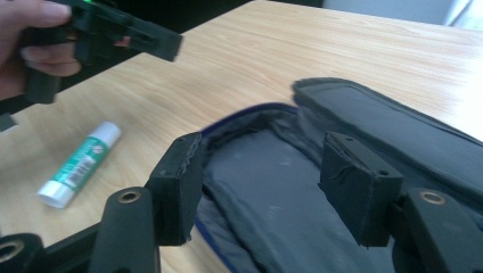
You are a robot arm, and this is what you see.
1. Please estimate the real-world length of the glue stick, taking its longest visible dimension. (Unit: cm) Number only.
9.9
